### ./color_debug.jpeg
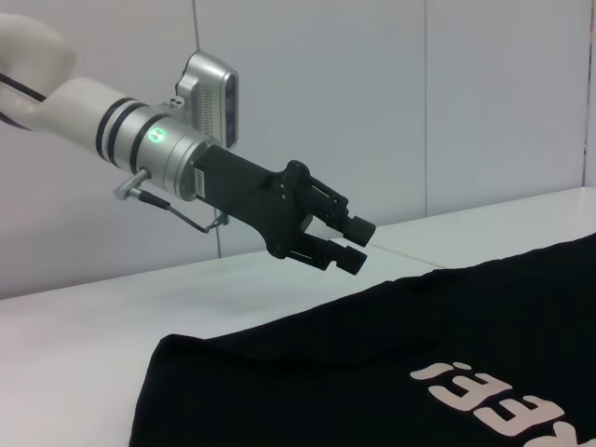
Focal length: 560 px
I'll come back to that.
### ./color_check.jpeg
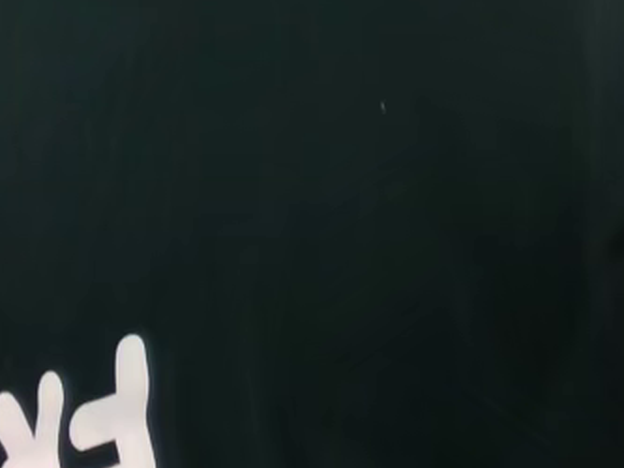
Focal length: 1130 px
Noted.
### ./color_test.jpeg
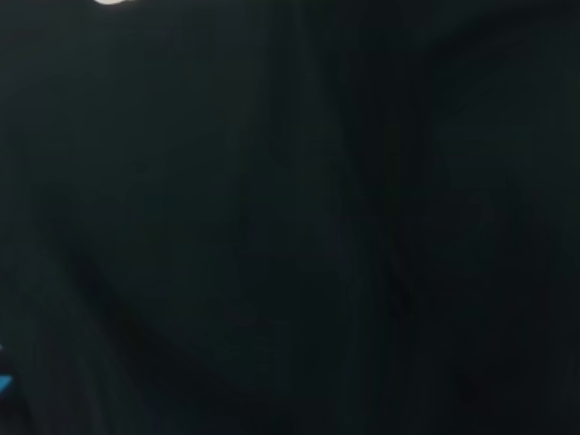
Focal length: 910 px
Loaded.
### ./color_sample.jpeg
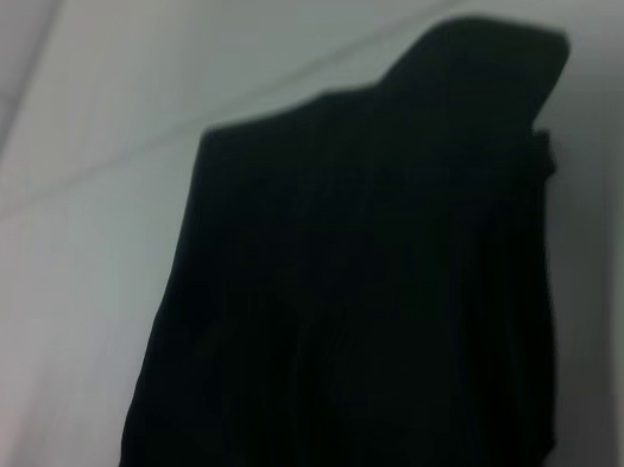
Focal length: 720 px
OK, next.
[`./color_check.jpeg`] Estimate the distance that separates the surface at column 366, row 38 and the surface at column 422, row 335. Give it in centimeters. Roughly 7.9 cm.
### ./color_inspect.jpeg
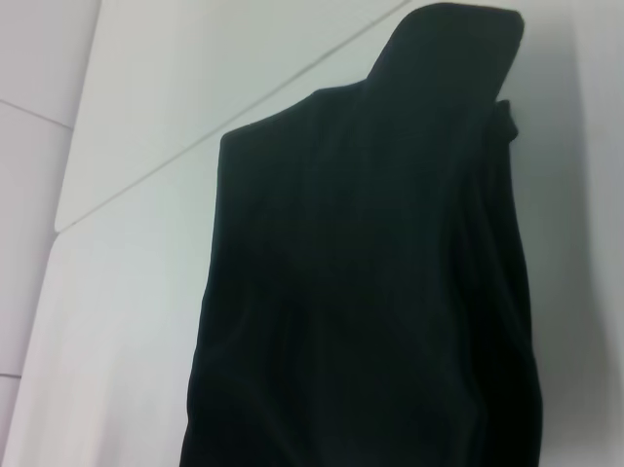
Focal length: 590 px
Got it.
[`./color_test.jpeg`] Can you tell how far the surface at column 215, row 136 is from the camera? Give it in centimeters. It's about 28.0 cm away.
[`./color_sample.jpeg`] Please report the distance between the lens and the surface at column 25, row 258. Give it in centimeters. Estimated at 72.0 cm.
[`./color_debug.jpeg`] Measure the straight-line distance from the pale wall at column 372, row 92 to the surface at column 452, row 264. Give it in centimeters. Roughly 33.6 cm.
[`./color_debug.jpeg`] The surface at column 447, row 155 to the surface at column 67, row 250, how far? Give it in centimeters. Roughly 64.9 cm.
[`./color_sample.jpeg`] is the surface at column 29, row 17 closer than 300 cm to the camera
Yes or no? Yes.
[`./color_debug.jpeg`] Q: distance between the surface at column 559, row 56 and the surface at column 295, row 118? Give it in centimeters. About 57.3 cm, straight-line.
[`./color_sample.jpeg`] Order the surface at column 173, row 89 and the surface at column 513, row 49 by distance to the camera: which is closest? The closer one is the surface at column 513, row 49.
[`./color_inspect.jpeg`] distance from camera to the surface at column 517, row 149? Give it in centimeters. Roughly 29.9 cm.
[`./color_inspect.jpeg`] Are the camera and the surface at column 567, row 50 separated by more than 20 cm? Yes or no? Yes.
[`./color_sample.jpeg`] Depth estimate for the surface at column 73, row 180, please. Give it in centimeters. I'd say 71.3 cm.
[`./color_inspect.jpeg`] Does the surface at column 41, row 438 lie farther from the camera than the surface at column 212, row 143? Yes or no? Yes.
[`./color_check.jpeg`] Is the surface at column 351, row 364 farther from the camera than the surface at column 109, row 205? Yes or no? No.
